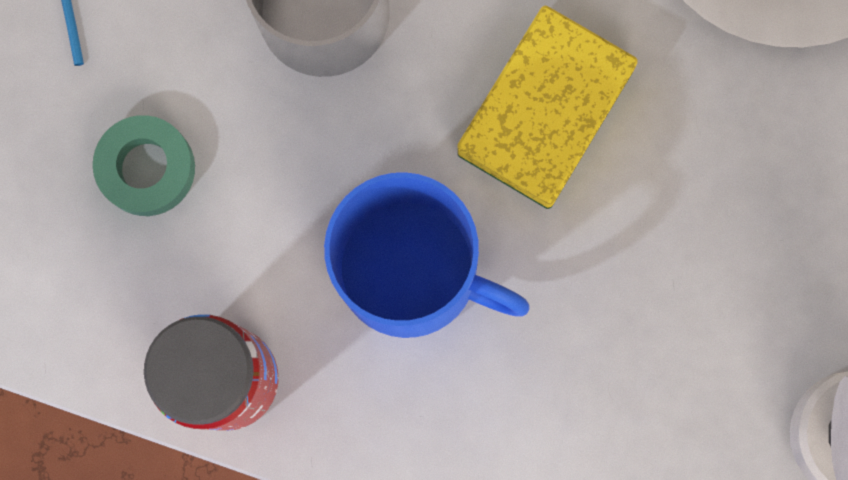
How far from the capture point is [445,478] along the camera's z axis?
997 millimetres

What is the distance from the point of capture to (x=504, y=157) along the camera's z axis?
0.99m

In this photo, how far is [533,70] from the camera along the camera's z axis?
3.282ft

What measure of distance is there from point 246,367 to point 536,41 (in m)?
0.28

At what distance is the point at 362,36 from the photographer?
3.191 feet

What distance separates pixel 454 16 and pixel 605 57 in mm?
104

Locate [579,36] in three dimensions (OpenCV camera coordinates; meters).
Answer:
(0.097, -0.127, 1.002)

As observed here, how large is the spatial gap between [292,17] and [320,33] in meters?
0.02

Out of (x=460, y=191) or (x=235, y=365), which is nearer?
(x=235, y=365)

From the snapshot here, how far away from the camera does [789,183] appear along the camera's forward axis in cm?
101.6

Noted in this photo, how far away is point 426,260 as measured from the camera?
1011 millimetres

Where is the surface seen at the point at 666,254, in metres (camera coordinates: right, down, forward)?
(0.153, 0.009, 1.012)

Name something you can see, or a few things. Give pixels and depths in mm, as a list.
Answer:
- jar (210,374): 885 mm
- sponge (546,107): 997 mm

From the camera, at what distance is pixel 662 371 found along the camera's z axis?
1.00 meters

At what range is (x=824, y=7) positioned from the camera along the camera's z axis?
3.344ft

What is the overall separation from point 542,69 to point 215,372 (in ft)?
0.93
